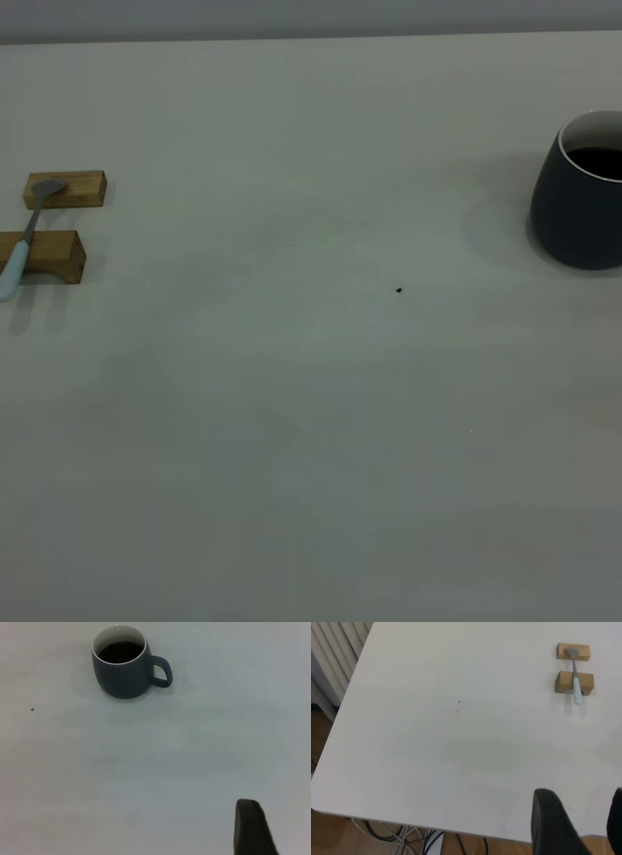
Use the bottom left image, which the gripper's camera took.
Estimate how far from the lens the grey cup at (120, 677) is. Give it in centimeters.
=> Its depth is about 50.8 cm.
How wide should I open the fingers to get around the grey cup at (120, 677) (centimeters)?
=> It's about 9.0 cm across.
